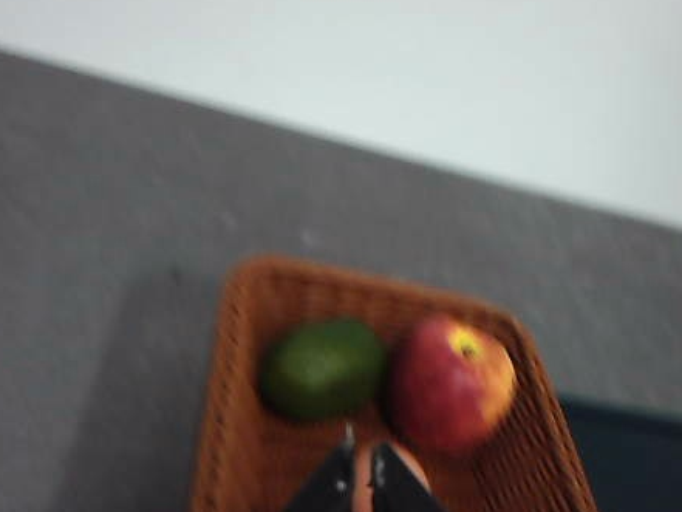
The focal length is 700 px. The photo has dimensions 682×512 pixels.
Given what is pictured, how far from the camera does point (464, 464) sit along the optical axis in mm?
410

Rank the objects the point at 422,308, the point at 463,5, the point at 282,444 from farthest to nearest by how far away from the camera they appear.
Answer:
1. the point at 463,5
2. the point at 422,308
3. the point at 282,444

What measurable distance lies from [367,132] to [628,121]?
27.9 centimetres

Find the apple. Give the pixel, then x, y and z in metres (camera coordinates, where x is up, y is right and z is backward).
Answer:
(453, 384), at (-0.069, 0.060, -0.370)

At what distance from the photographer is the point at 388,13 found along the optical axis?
67.9 cm

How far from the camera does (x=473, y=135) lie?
2.480 ft

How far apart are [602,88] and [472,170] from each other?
0.508 feet

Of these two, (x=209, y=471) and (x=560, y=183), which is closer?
(x=209, y=471)

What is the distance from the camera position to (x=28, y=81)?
65.3cm

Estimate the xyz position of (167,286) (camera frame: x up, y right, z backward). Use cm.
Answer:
(-2.1, -11.7, -48.1)

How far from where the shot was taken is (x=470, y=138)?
758 mm

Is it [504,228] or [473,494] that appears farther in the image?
[504,228]

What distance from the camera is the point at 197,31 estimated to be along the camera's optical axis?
0.687 m

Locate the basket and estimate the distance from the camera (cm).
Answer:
[242, 436], 33.6 cm

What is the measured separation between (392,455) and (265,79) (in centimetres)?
63.7

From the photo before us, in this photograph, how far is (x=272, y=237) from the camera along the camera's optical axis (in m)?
0.565

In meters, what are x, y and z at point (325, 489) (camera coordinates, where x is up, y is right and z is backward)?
(-0.036, -0.002, -0.105)

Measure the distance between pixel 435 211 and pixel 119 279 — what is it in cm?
32.4

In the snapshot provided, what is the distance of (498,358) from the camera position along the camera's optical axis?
0.390m
